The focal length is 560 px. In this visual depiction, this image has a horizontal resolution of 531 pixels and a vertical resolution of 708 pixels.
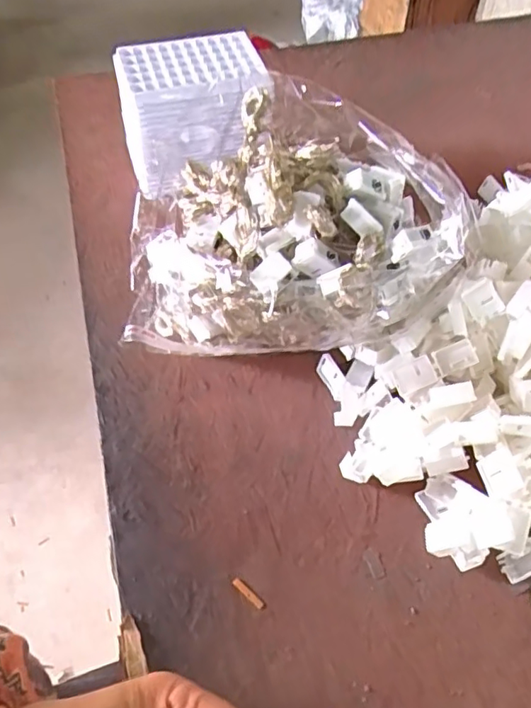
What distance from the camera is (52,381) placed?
1.325 meters

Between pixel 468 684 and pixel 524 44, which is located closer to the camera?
pixel 468 684

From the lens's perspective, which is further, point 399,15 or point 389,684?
point 399,15

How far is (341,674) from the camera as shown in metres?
0.298

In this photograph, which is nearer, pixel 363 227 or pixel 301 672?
pixel 301 672

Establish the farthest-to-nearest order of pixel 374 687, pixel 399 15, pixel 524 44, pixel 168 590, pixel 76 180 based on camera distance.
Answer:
1. pixel 399 15
2. pixel 524 44
3. pixel 76 180
4. pixel 168 590
5. pixel 374 687

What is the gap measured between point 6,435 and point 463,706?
1.134m

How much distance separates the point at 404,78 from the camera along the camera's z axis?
729 mm

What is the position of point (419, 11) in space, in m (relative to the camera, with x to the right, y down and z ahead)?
(0.341, -0.756, 1.279)

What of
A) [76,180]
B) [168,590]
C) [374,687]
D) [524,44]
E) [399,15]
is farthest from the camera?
[399,15]

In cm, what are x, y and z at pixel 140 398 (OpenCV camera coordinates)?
(-9.2, 3.3, 41.5)

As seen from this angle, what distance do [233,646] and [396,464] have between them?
14.4 centimetres

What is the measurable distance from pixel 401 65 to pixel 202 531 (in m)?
0.669

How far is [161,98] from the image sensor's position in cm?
49.0

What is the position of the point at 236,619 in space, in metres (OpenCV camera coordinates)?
(-0.017, 0.153, 0.315)

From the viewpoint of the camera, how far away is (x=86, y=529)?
3.595 ft

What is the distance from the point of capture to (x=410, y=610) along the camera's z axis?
1.042 feet

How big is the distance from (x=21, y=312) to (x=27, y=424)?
1.353ft

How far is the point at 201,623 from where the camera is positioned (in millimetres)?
314

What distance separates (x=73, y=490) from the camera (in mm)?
1152

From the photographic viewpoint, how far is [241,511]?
1.167ft

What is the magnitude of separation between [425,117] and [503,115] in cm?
9.5

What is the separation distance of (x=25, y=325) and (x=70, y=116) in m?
0.921
